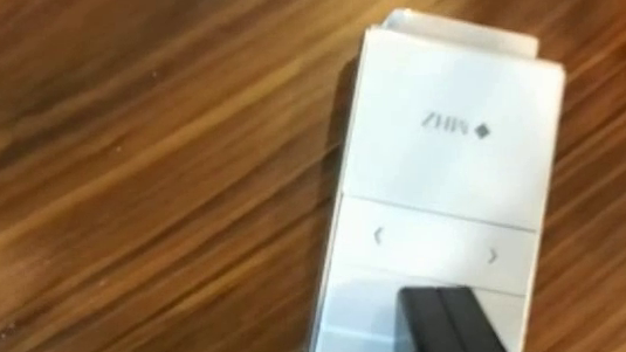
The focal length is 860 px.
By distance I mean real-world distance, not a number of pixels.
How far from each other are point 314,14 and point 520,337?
0.277 ft

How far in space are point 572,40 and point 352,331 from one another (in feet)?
0.287

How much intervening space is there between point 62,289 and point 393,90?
8.2 centimetres

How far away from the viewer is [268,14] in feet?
0.643

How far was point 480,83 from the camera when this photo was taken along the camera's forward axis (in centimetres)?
18.6

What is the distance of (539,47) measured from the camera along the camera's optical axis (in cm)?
20.4

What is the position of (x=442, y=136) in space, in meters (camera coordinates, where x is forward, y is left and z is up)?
(0.183, -0.027, 0.008)

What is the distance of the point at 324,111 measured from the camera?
0.194 meters

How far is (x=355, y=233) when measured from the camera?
0.584ft

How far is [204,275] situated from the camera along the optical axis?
184 millimetres

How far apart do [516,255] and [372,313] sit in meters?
0.033

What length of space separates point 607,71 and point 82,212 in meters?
0.124

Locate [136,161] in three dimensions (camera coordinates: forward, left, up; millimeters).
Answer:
(186, 38, 3)

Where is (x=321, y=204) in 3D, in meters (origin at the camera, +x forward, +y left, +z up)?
(0.191, -0.002, -0.006)

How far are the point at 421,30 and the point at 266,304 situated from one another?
68mm

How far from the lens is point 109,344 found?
17.9 centimetres

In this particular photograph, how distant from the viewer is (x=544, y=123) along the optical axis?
186mm

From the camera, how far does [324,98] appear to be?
0.195 m
